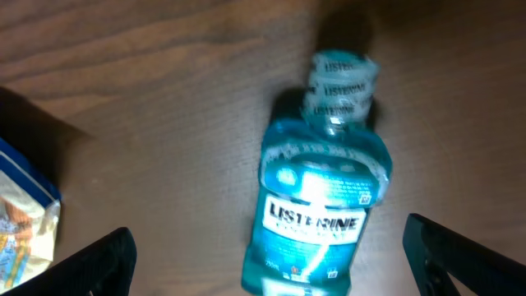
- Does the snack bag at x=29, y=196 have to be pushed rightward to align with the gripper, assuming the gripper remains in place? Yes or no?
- Yes.
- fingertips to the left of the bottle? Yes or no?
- Yes.
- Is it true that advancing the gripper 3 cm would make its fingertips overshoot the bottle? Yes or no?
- No.
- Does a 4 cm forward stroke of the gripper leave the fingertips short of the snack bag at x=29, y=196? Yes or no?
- Yes.
